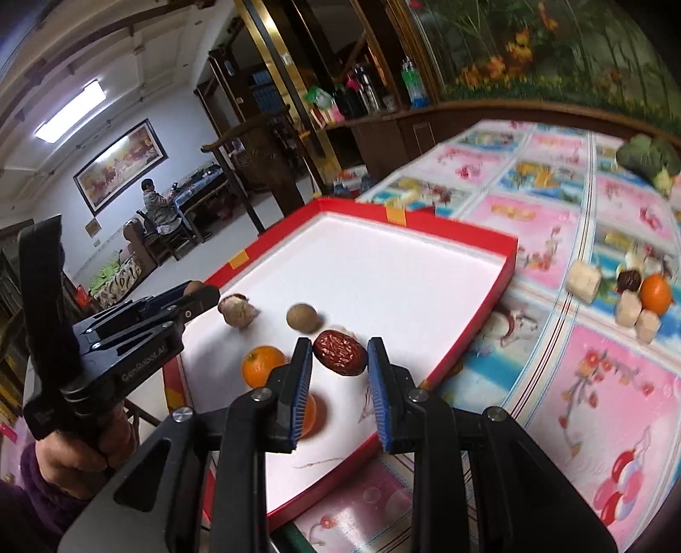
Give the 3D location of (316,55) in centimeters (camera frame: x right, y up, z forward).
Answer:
(-17.4, 184.6, 155.8)

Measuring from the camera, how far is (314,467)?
11.8 cm

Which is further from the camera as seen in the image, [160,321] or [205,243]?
[205,243]

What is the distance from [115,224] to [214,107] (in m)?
2.791

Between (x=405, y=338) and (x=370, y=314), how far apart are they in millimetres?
35

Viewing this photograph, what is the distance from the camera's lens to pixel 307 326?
188mm

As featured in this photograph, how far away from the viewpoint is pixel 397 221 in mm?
252

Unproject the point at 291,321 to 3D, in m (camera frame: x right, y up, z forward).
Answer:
(-0.034, -0.030, 0.189)

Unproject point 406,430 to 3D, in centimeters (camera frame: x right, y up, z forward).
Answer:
(2.0, -4.4, 6.6)

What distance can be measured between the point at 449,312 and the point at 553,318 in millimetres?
81

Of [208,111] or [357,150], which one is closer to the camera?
[357,150]

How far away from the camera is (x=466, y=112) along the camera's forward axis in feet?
3.359

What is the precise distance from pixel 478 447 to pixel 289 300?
0.658 ft

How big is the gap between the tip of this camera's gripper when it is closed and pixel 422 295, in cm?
8.8

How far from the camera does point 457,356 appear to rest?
0.131m

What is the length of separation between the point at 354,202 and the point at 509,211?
18.0 centimetres

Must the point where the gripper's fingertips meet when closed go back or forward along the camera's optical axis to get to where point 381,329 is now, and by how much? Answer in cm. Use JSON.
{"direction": "forward", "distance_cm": 4.8}

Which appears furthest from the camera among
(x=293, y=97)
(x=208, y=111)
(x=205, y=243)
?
(x=208, y=111)

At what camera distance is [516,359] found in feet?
0.427

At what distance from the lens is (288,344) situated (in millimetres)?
195

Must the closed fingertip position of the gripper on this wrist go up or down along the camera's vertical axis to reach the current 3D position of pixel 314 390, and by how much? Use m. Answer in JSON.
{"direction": "down", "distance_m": 0.034}

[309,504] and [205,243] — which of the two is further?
[205,243]

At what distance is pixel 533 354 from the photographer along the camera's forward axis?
12.7 centimetres

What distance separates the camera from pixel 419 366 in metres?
0.145

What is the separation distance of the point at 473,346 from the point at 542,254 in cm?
11.6

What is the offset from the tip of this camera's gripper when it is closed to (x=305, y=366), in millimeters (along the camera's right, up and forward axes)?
(-14, 2, -30)

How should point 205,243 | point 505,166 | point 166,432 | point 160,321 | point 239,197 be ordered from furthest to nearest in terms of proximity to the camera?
point 205,243, point 239,197, point 505,166, point 160,321, point 166,432
